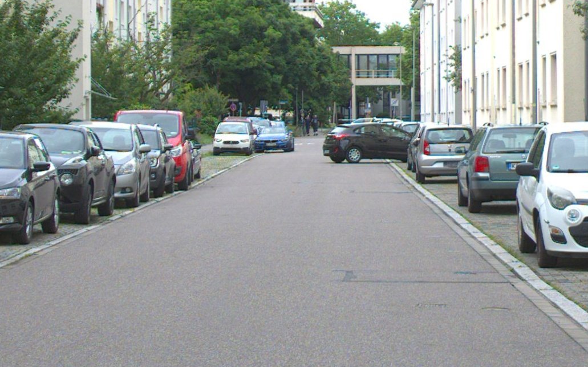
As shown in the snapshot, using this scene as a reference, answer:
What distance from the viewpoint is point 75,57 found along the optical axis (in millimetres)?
60043

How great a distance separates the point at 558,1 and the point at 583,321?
148 ft

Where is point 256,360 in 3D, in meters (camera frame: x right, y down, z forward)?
(-0.23, 1.08, 12.09)

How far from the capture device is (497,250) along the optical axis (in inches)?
898

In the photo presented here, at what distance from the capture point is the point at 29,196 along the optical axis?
25.5 m

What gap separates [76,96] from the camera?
60.5m

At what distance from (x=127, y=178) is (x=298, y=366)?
2238 cm

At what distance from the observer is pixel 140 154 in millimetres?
37189

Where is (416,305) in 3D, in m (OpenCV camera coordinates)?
(0.99, 0.98, 15.80)

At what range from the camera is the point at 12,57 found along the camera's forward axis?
5352 centimetres

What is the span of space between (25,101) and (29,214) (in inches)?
1234

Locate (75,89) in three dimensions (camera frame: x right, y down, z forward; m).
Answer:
(-6.69, -2.85, 60.16)

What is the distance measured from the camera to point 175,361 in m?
12.1

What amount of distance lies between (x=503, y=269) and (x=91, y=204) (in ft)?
40.7

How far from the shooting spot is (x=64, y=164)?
2663 cm

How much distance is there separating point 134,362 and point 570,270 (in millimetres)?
8136

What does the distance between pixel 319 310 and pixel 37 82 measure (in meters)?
39.6

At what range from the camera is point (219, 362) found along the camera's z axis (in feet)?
39.5
